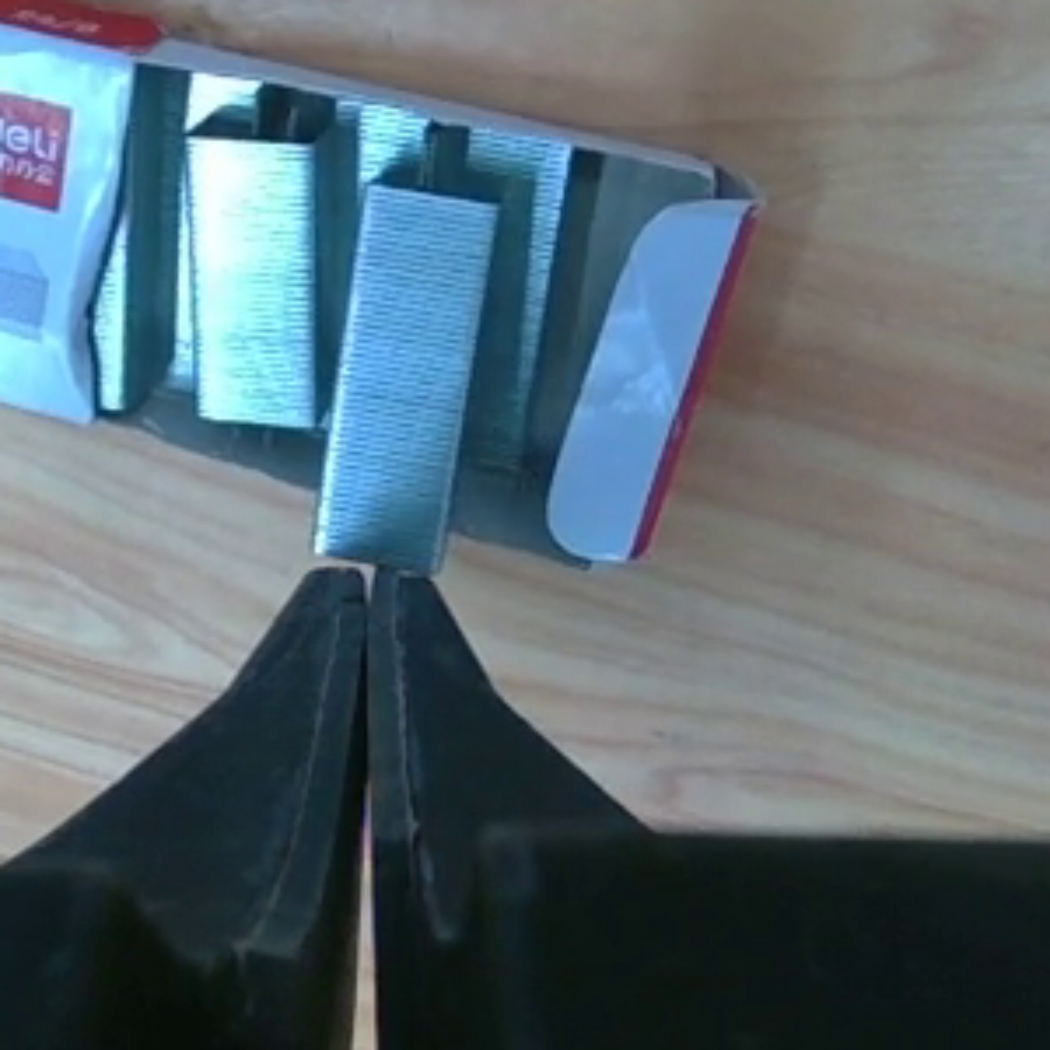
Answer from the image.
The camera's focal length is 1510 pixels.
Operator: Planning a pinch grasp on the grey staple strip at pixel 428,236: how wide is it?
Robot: 0.5 inches.
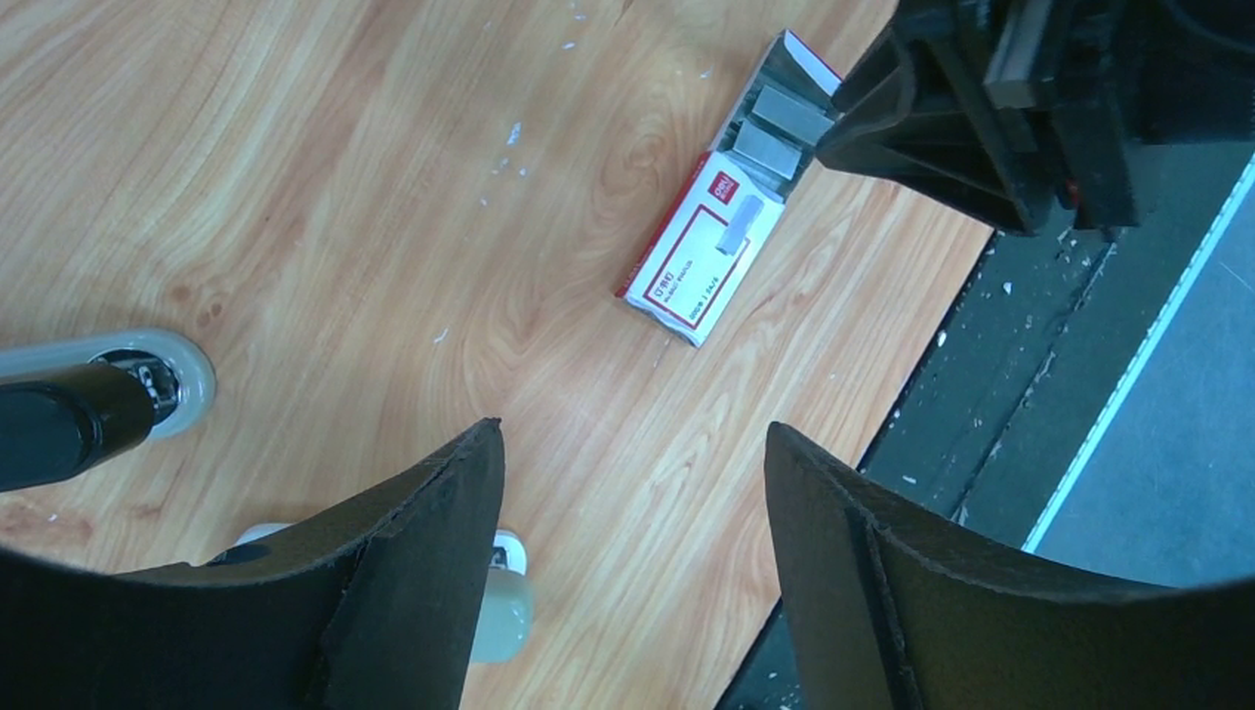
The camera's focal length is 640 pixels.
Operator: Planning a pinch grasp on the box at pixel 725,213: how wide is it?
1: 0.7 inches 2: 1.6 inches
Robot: 2: 1.6 inches
